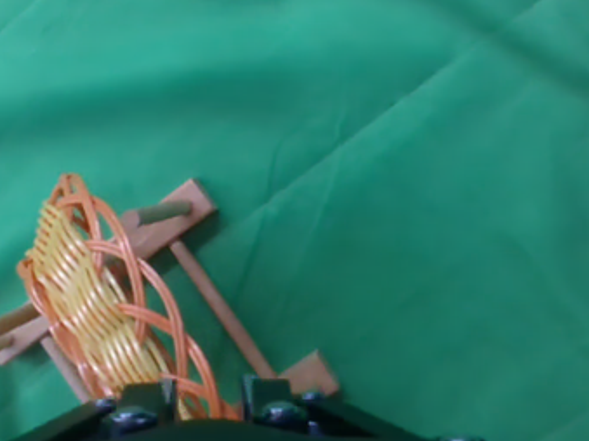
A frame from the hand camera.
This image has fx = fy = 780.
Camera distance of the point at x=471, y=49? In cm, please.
41.0 cm, roughly.

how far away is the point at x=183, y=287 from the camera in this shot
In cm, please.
I'd say 44.0 cm.

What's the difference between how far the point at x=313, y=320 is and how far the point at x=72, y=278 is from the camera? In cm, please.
Looks like 11.5 cm.

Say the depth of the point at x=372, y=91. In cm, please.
I'd estimate 41.8 cm.

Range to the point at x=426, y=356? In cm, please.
Around 42.9 cm.

